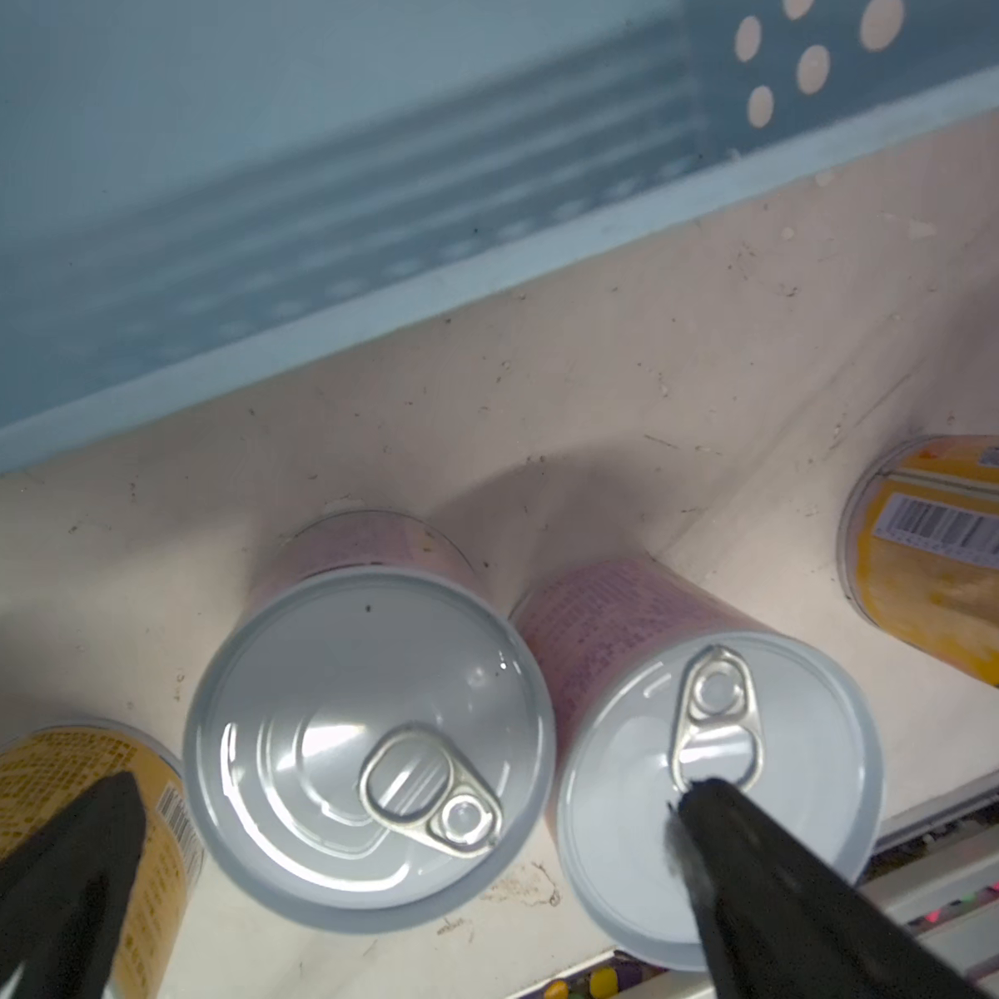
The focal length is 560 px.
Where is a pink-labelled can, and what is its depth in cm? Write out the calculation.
Position in the image: (689, 695)
Edges: (556, 783), (874, 726)
Apparent span = sqrt((874 - 556)^2 + (783 - 726)^2) = 323 px
True span: about 7.4 cm
Depth = focal length * true span / apparent span = 560 * 7.4 / 323 = 12.8 cm
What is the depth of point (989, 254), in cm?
17.6
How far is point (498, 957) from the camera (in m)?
0.196
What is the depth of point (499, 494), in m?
0.171
